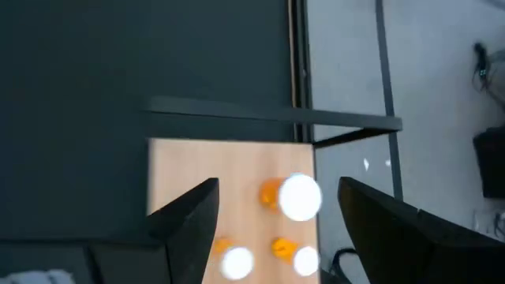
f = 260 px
Operator: Estimate how far from the lens the white round bottle cap @ (305,261) is. A rough figure will do.
Robot: around 24 centimetres
Operator: How much should the claw move across and up or down to aim at the white round bottle cap @ (305,261)? A rough figure will do.
Robot: right 4 centimetres; down 14 centimetres
